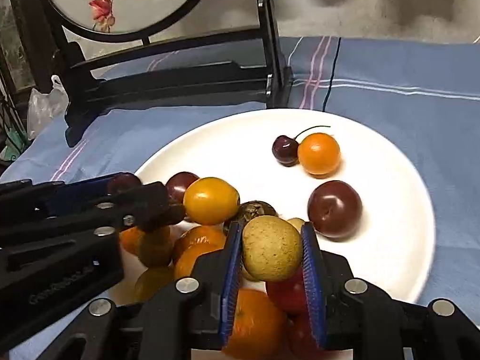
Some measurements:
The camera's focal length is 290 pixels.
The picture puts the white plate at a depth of 18.6 cm.
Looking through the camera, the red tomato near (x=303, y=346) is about 12.6 cm away.
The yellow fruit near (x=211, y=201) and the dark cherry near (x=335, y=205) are 8.5 cm apart.
